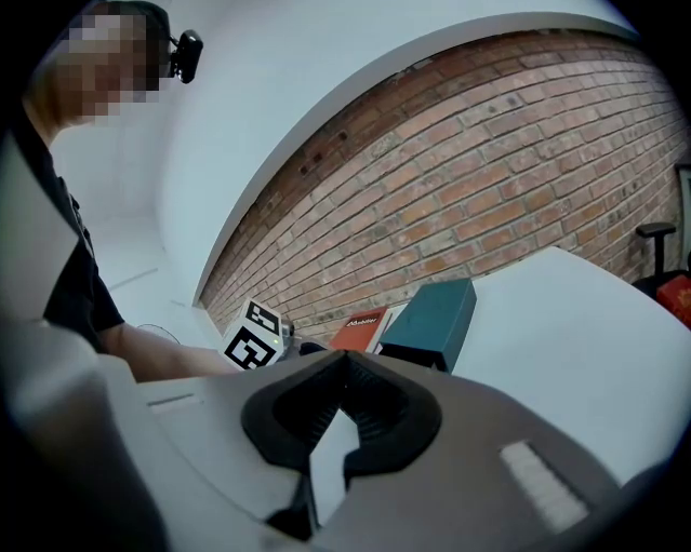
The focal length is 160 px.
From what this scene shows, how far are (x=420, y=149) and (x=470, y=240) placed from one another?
31.0 cm

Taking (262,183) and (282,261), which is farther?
(282,261)

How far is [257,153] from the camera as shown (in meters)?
0.45

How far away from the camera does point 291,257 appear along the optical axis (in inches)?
29.29

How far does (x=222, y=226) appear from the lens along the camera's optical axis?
684mm

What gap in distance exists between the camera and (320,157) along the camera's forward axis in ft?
1.67

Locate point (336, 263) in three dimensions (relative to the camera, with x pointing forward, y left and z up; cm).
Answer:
(64.6, 3.4, 5.2)

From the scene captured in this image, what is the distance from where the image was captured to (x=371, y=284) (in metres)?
0.62

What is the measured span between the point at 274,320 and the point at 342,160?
53.4cm

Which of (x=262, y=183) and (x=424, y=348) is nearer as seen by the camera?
(x=424, y=348)

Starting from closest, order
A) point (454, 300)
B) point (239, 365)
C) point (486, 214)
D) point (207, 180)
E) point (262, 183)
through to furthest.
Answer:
point (239, 365)
point (454, 300)
point (486, 214)
point (262, 183)
point (207, 180)

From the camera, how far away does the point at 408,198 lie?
45.0cm

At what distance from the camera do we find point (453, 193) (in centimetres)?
38.9

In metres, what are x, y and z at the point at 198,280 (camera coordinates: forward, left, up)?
(1.134, 1.267, -0.043)

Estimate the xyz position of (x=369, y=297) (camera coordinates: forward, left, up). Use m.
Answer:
(0.642, -0.095, -0.086)

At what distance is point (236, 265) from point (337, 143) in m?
0.98

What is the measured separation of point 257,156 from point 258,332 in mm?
598

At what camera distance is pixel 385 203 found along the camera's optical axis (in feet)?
1.59

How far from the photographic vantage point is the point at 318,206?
23.24 inches

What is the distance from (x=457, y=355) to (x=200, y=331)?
8.762 ft

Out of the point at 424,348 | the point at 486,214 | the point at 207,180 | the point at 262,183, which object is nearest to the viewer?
the point at 424,348

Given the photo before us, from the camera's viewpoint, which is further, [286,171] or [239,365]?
[286,171]

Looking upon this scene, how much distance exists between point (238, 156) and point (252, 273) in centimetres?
66.4
